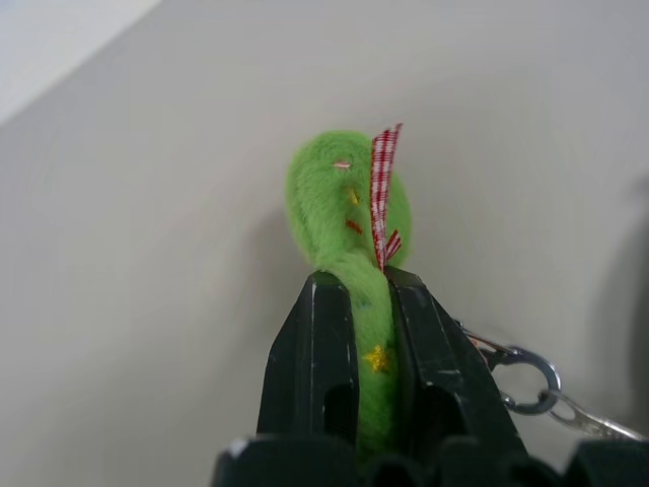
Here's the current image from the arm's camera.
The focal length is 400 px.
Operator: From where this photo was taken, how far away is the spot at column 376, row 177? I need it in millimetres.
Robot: About 101 mm
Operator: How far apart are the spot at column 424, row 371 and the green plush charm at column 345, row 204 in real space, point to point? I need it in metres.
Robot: About 0.050 m
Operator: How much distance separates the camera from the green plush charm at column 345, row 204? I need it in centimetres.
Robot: About 10.1 cm
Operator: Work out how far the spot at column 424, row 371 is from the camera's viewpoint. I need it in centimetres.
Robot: About 6.2 cm
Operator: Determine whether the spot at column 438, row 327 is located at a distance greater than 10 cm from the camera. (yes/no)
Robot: No
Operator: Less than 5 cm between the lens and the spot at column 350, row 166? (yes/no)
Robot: No
